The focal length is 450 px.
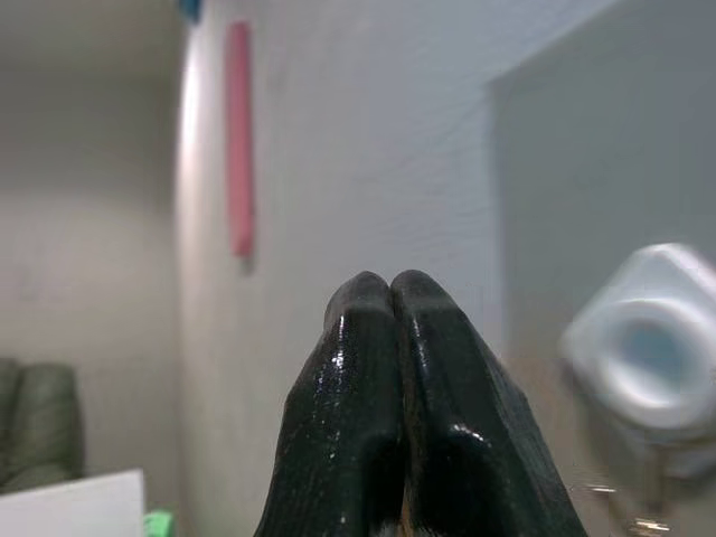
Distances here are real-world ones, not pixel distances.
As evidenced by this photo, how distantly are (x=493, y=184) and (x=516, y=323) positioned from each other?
0.05 meters

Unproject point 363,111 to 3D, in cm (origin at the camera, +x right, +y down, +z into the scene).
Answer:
(0.3, -8.2, 24.8)

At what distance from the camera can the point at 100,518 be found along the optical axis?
802mm

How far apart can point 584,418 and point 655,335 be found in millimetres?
31

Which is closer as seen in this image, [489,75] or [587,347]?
[587,347]

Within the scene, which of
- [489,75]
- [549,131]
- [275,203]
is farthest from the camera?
[275,203]

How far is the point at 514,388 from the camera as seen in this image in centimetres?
6.8

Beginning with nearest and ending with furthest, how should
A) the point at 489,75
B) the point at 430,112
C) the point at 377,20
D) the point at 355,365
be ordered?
the point at 355,365
the point at 489,75
the point at 430,112
the point at 377,20

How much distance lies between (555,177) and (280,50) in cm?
34.7

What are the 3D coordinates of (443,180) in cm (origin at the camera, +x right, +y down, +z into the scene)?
(3.4, -3.1, 17.7)

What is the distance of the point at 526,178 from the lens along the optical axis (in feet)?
0.44

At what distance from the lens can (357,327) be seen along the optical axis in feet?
0.23

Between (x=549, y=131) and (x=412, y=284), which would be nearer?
(x=412, y=284)

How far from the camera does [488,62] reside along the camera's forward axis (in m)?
0.15

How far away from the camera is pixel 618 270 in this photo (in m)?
0.11

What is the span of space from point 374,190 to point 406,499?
18.3 cm

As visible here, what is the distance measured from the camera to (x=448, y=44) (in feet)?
0.58

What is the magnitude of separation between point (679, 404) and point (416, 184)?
0.13 m

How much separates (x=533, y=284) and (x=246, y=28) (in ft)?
1.69

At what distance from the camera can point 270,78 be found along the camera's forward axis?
437mm

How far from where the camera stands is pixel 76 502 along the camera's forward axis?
844 mm

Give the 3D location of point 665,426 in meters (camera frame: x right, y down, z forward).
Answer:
(0.064, 0.035, 0.093)

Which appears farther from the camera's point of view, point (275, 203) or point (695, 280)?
point (275, 203)
